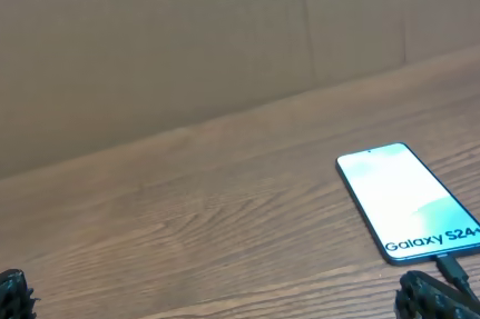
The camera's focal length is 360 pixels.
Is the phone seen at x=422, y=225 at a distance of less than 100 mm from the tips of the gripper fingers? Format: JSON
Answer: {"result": false}
